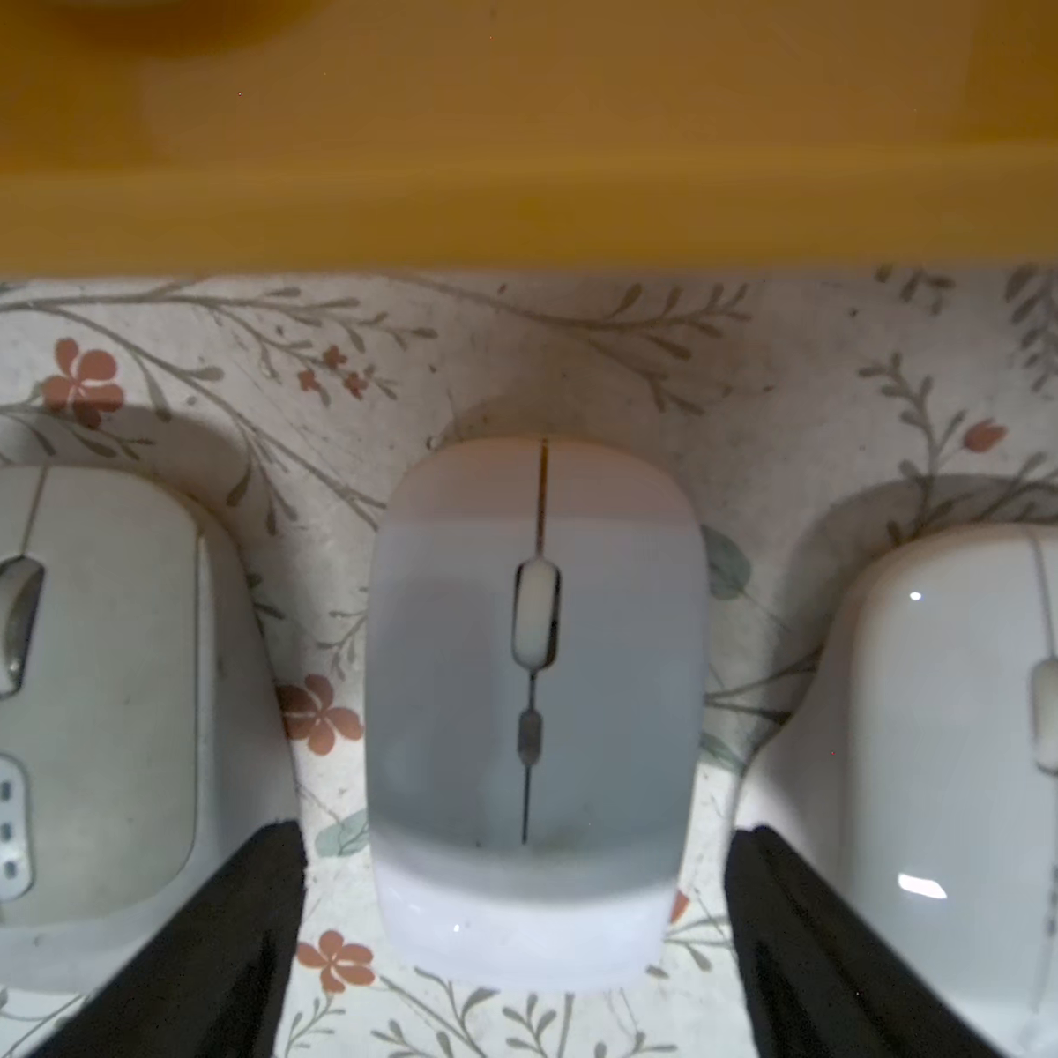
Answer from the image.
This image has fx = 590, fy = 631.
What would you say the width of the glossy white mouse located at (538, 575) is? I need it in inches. 2.1
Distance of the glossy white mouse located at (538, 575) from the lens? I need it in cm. 9.3
